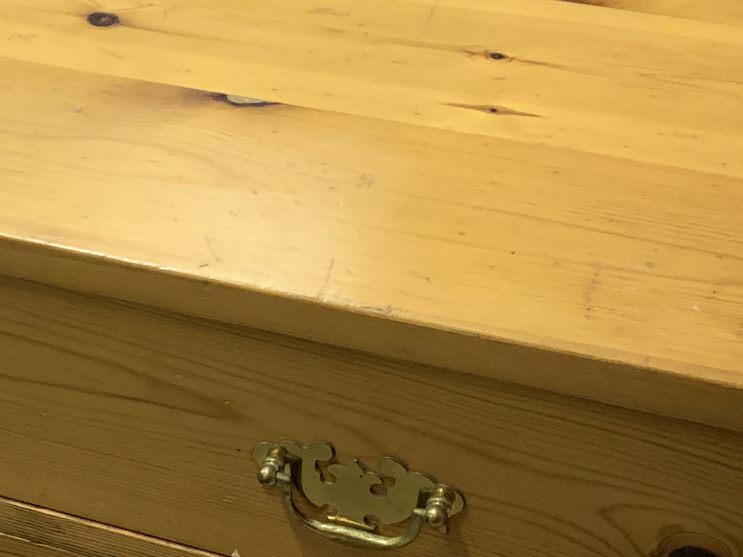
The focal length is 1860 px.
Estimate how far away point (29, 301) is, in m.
0.794
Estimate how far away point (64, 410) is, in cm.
82.1
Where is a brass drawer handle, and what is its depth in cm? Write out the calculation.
Location: (354, 494)
Endpoints: (255, 465), (450, 516)
Size in pixels = √((450 − 255)² + (516 − 465)²) = 202 px
Actual size ≈ 8.5 cm
Distance = focal length × actual size ÷ size in pixels = 1860 × 8.5 ÷ 202 = 78.3 cm
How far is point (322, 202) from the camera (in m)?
0.780
